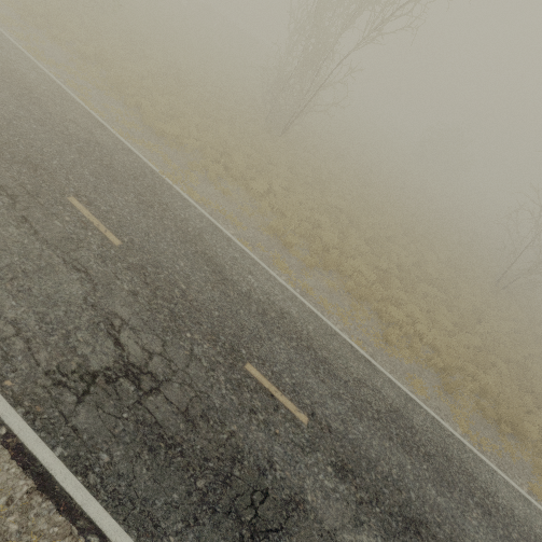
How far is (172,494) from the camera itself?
5.43 metres

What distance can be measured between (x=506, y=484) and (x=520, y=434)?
3.17 meters

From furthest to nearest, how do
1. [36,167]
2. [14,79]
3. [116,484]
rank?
[14,79] → [36,167] → [116,484]

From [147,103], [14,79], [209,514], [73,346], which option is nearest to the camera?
[209,514]

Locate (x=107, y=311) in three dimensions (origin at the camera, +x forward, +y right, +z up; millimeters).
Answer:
(6767, -3237, -790)

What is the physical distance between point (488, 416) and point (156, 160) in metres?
14.5

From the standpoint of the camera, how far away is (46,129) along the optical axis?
31.1 ft

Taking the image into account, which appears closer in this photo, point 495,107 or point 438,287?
point 438,287

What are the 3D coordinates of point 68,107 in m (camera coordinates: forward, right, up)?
(10.95, -6.71, 5.44)

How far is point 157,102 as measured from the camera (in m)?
15.1

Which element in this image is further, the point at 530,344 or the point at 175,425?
the point at 530,344

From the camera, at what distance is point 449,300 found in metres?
17.3

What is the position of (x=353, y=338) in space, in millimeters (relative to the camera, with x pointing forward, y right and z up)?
(11010, 2586, -2093)

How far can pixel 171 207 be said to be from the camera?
1028cm

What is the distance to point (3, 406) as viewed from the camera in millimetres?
5004

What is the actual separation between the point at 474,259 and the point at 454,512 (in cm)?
2096

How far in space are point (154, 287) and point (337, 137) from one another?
2782 centimetres

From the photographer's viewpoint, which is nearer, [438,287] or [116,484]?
[116,484]

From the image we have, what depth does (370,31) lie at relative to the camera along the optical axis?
15.0 meters

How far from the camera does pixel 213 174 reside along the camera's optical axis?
1297 cm
